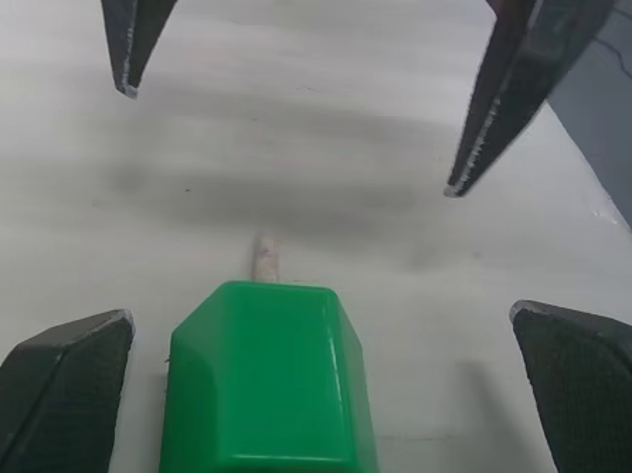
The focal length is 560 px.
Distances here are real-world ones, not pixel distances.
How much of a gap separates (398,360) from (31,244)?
7.9 cm

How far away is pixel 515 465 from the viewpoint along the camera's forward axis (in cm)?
9.8

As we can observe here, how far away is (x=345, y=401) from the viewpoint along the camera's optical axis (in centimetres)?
7.5

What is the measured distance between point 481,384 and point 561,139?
0.354 ft

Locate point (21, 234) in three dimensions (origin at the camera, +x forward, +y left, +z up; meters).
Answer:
(0.114, 0.062, 0.001)

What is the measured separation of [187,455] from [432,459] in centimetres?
4.6

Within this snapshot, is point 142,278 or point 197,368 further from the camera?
point 142,278

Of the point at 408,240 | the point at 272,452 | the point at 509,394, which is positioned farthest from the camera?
the point at 408,240

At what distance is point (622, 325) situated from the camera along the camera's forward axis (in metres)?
0.080

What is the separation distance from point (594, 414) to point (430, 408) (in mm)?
32

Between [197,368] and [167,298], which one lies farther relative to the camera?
[167,298]

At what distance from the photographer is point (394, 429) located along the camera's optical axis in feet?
0.324

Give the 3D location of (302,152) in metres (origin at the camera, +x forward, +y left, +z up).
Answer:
(0.154, 0.004, 0.023)

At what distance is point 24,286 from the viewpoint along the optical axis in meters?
0.104

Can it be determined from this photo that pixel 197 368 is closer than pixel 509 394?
Yes

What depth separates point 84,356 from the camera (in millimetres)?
75

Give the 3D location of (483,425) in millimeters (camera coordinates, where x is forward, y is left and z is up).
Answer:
(103, -31, -35)

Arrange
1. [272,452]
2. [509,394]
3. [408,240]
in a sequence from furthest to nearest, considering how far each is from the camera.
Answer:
[408,240] → [509,394] → [272,452]

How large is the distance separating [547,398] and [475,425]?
0.018 m

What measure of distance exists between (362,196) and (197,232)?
45 mm

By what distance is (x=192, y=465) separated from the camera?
2.77 inches

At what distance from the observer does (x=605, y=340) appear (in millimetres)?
76

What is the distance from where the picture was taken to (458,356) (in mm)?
113
